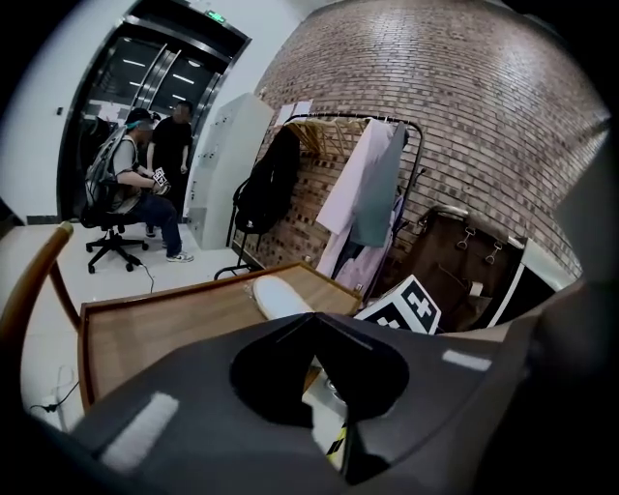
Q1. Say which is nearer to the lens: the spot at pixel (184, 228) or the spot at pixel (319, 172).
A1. The spot at pixel (319, 172).

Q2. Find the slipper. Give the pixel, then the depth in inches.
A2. (281, 295), 13.0 inches

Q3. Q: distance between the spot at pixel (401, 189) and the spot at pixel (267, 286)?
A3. 36.9 inches.

